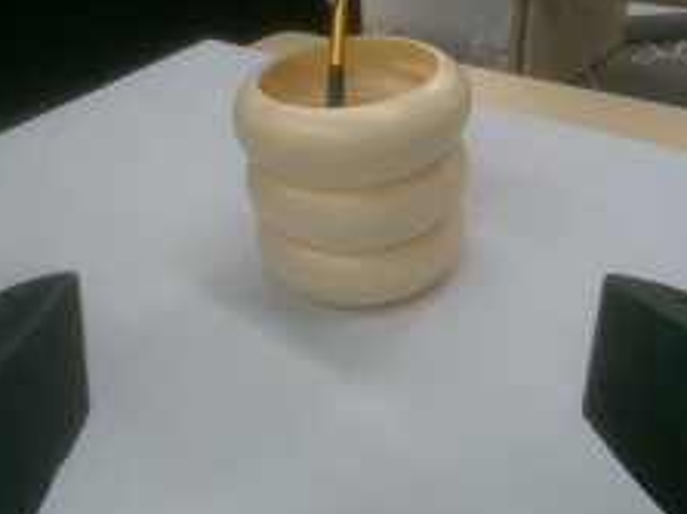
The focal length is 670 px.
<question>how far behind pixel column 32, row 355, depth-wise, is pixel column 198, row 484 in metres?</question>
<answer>0.169 m</answer>
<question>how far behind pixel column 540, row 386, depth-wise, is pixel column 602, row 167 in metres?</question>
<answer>0.126 m</answer>
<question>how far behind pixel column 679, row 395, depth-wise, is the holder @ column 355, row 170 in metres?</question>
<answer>0.178 m</answer>
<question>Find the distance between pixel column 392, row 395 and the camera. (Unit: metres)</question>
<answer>0.273 m</answer>
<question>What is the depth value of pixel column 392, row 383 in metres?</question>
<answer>0.278 m</answer>
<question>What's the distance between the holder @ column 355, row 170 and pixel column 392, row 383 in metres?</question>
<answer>0.088 m</answer>
